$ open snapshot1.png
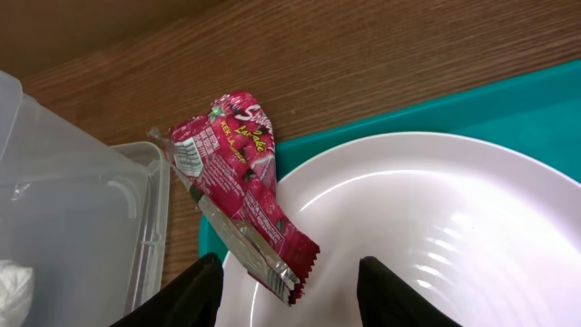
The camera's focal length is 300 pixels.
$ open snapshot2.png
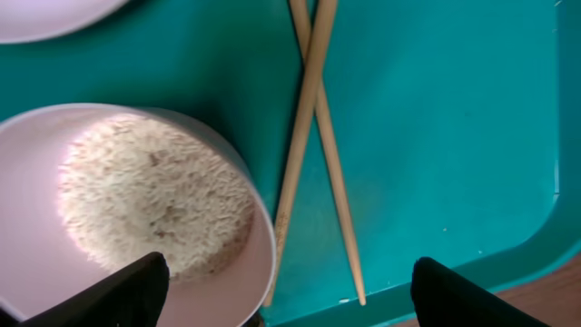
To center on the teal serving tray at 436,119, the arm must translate right.
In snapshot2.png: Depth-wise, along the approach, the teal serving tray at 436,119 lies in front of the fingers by 2.9 inches.
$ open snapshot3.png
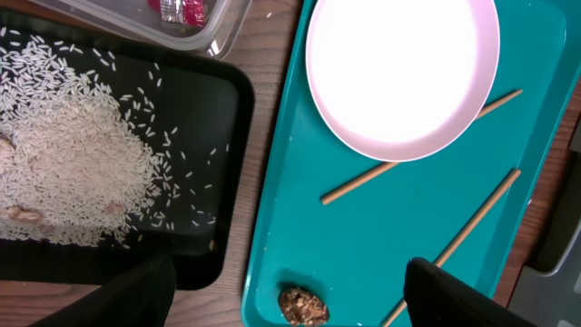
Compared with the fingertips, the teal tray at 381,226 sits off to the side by 3.9 inches right.
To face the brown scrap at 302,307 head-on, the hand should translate 0.5 inches right and 7.2 inches down.
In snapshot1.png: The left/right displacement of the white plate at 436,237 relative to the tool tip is 2.8 inches right.
